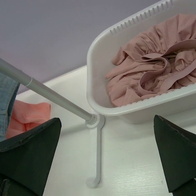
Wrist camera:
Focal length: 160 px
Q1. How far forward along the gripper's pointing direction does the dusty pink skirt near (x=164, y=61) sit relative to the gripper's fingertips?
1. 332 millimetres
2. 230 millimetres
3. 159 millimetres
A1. 2.

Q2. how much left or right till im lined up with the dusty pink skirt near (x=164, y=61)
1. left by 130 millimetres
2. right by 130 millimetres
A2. 2.

